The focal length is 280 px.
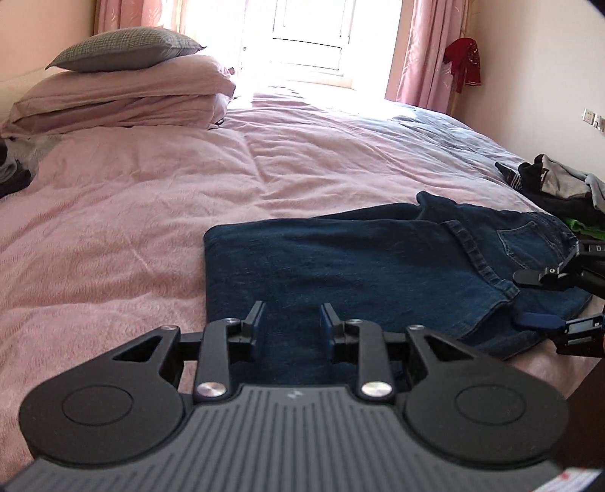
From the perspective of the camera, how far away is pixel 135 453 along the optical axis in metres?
0.036

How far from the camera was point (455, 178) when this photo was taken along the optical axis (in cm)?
53.1

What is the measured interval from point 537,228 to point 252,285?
1.562ft

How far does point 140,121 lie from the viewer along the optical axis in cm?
59.3

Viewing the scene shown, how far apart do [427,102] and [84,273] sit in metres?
2.256

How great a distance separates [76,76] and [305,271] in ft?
2.927

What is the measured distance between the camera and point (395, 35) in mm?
1568

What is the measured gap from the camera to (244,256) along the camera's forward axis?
8.40 inches

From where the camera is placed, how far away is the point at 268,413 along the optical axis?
53mm

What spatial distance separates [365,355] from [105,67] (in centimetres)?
90.3

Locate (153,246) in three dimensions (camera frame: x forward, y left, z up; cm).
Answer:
(23.2, 12.6, -0.4)

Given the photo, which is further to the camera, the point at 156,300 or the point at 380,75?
the point at 380,75

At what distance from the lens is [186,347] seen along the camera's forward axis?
88 millimetres

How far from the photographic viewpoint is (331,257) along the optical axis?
0.712ft

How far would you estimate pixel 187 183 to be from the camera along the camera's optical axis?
370 mm

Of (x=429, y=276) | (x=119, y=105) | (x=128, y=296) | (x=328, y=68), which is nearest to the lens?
(x=128, y=296)

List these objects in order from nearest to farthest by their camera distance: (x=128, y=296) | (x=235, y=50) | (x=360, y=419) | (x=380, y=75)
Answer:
(x=360, y=419) → (x=128, y=296) → (x=235, y=50) → (x=380, y=75)

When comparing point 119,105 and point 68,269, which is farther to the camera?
point 119,105

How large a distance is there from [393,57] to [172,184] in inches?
79.28

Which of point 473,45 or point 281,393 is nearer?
point 281,393

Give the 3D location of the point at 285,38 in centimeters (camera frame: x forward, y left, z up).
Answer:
(199.7, 7.4, 176.1)

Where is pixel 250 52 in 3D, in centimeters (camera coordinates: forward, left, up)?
(193.9, 35.9, 155.5)

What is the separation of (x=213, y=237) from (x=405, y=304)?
0.163m
